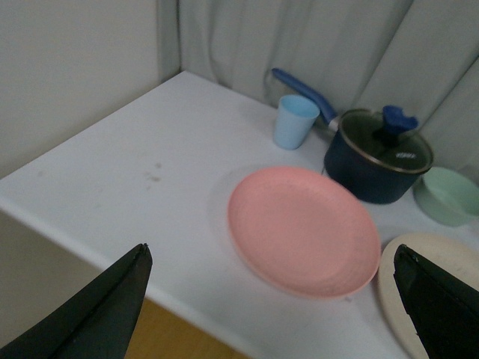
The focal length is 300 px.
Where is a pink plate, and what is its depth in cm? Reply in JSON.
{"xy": [303, 232], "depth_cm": 45.3}
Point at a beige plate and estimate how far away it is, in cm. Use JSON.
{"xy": [454, 257], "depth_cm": 45.0}
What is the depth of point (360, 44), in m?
0.499
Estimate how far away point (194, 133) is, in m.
0.608
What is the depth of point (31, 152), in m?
0.480
